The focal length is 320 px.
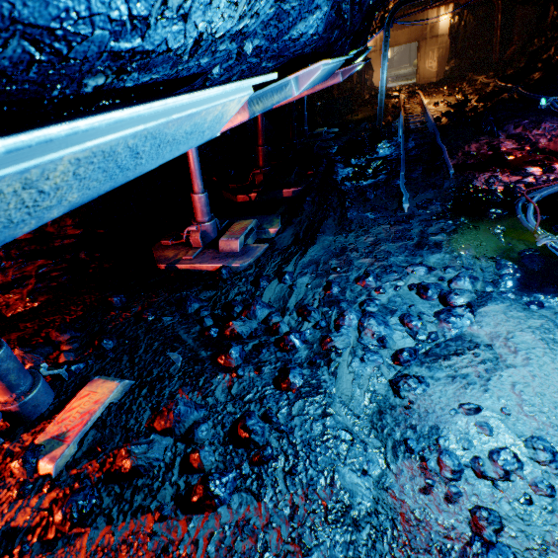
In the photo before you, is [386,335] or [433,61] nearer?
[386,335]

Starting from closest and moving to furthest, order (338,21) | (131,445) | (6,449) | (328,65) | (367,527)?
(367,527) → (131,445) → (6,449) → (328,65) → (338,21)

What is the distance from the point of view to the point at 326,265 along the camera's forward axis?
168 inches

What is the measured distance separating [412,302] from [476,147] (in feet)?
19.0

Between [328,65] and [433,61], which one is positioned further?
[433,61]

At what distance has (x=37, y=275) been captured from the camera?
4.45 meters

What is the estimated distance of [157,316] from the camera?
3.67 metres

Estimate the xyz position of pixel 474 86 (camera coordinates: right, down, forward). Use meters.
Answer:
(8.52, -8.39, 14.24)

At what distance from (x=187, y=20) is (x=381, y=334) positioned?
109 inches

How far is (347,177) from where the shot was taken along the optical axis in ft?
24.2

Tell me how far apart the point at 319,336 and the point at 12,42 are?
294cm

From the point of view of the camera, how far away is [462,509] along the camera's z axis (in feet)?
5.81

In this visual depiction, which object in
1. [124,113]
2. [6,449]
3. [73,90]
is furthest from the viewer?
[6,449]

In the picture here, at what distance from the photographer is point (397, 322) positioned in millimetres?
3183

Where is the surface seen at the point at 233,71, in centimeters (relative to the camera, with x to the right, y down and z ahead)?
(-35, -159, 244)

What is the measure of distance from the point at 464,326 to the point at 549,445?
46.0 inches

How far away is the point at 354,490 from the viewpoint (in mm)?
1925

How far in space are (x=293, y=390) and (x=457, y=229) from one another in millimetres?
3453

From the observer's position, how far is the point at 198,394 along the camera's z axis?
2.62 metres

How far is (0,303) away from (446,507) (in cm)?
533

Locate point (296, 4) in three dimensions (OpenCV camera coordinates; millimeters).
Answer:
(117, -1843, 2148)

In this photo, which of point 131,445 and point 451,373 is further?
point 451,373

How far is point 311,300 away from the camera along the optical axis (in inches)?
145
